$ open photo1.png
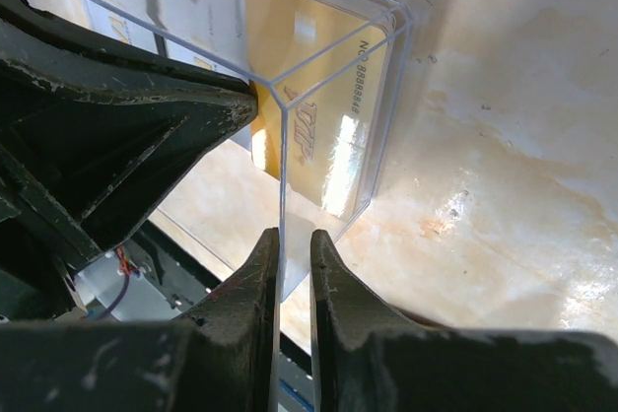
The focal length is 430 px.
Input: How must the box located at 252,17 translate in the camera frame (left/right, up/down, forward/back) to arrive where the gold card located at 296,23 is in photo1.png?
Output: right 0.016 m, down 0.007 m, back 0.013 m
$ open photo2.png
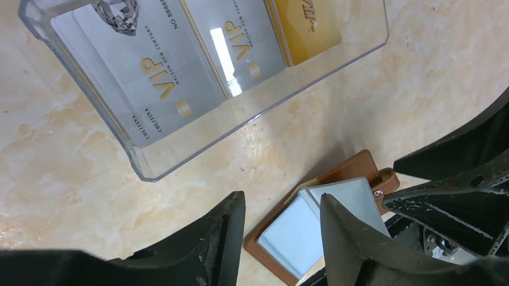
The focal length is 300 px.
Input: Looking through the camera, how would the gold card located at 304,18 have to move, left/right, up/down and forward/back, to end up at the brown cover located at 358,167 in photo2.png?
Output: right 0.061 m, down 0.116 m, forward 0.073 m
